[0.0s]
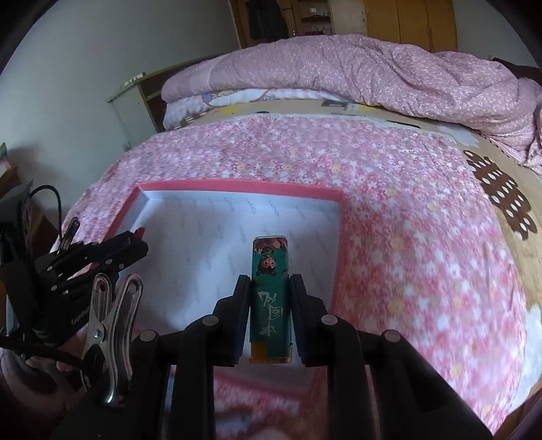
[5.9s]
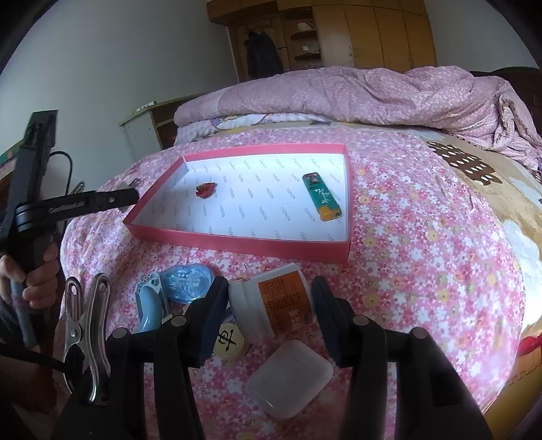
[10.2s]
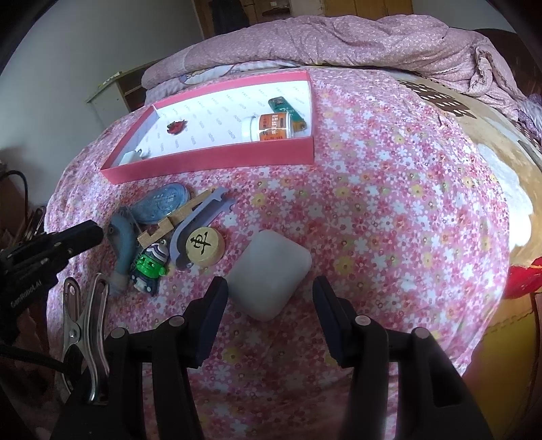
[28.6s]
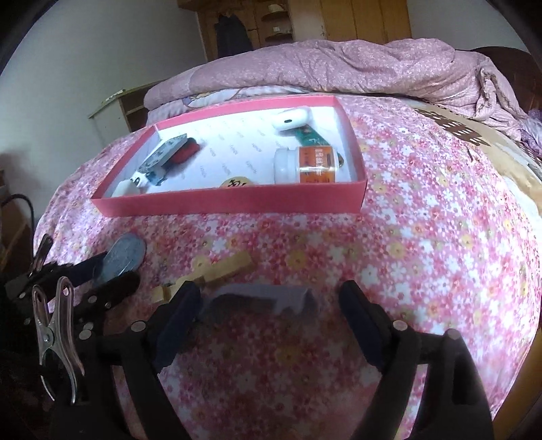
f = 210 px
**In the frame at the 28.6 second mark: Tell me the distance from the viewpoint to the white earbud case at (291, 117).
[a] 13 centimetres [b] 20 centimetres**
b

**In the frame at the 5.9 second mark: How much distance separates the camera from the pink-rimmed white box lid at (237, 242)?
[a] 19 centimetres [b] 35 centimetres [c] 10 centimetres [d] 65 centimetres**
a

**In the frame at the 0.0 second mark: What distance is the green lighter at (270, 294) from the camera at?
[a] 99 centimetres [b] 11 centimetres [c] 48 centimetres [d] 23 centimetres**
b

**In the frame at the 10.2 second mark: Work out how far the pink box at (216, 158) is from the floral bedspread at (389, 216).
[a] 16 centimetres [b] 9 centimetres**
a

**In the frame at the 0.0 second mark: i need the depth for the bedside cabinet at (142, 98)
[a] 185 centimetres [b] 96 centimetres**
b

